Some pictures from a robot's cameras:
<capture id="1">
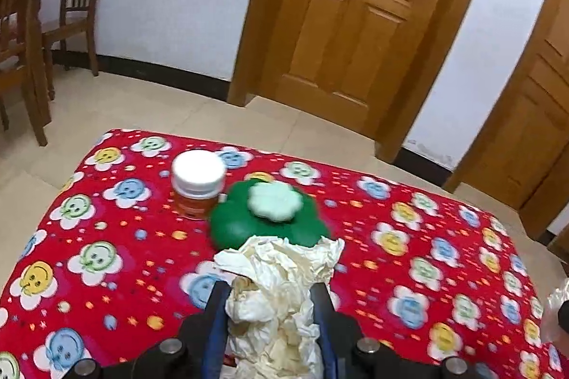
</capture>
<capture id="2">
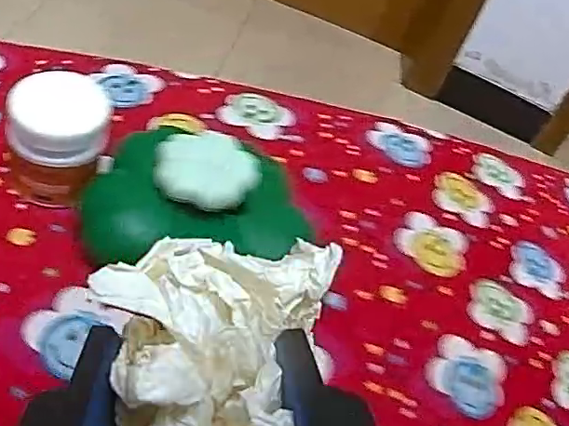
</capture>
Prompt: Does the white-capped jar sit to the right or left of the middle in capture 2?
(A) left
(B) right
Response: A

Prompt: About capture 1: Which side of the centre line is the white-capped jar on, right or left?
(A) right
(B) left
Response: B

